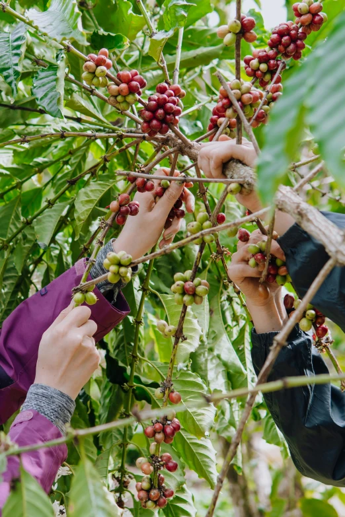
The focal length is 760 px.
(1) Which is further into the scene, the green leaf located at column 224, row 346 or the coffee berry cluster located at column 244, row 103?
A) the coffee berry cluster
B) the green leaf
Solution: B
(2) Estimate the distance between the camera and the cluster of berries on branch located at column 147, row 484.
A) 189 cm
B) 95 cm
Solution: B
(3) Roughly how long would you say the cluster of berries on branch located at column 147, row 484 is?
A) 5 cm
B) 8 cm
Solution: B
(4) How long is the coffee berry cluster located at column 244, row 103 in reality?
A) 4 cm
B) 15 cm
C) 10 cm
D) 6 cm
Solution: C
